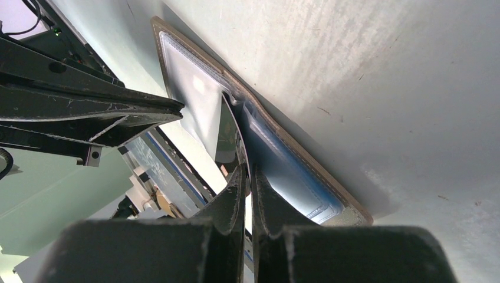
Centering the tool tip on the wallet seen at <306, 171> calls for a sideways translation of 2.8 cm right.
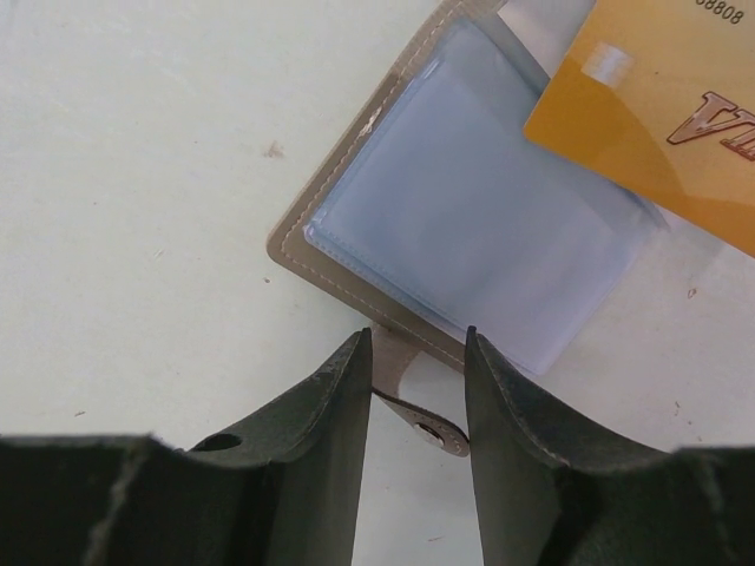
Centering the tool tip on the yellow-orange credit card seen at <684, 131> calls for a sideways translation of 6.6 cm right.
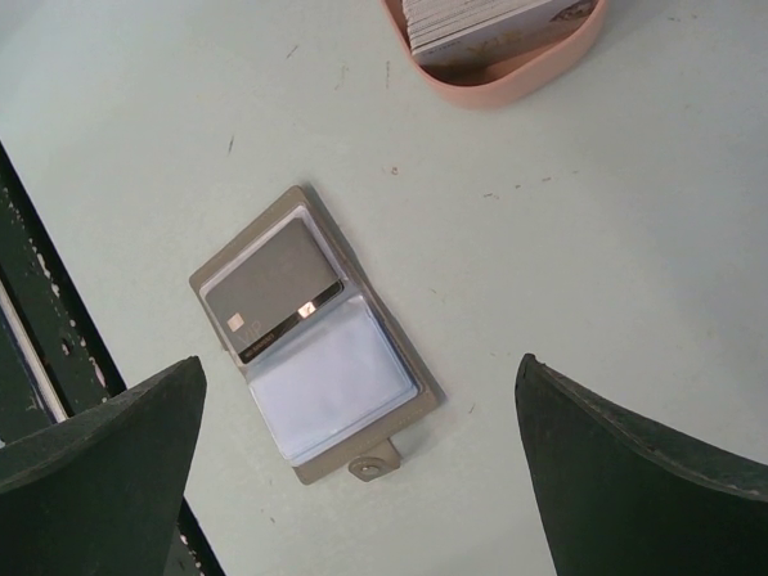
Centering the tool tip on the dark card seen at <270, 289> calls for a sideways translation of 5.5 cm left.
